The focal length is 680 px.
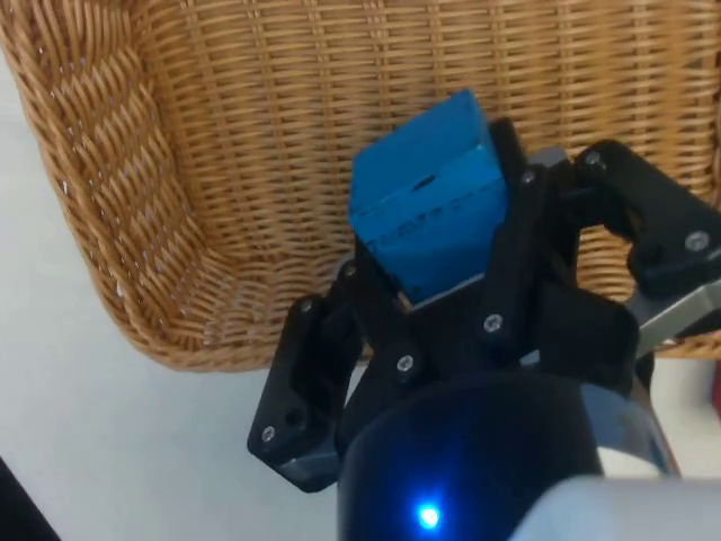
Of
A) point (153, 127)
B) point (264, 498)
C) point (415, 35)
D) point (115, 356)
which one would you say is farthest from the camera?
point (264, 498)

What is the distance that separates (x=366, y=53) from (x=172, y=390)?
242 mm

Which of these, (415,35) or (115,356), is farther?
(115,356)

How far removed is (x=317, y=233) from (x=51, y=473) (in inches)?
11.42

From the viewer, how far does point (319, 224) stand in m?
0.337

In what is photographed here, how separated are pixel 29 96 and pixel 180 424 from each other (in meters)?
0.239

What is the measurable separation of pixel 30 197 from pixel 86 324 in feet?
0.268

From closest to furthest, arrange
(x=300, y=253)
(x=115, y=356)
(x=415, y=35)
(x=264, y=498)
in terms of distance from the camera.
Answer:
(x=415, y=35), (x=300, y=253), (x=115, y=356), (x=264, y=498)

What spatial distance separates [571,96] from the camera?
290 millimetres

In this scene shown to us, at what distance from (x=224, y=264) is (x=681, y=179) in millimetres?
219

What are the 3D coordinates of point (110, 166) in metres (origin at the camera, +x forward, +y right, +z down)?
(0.295, -0.108, -0.050)

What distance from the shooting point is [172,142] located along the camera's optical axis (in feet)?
1.063

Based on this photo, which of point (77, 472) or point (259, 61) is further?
point (77, 472)

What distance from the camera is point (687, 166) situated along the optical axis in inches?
11.77

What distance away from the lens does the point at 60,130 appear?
27.0 centimetres

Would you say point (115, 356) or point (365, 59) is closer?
point (365, 59)

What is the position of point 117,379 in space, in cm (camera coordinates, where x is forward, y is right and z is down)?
(42.5, -15.1, 6.0)

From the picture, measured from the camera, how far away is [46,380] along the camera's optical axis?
43.4cm

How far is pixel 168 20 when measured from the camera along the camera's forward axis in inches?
11.61

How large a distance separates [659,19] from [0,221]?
33.4 cm

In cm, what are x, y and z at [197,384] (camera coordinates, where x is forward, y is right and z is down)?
(41.8, -10.0, 6.2)

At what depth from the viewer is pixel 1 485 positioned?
49.7 centimetres

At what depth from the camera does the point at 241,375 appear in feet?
1.342
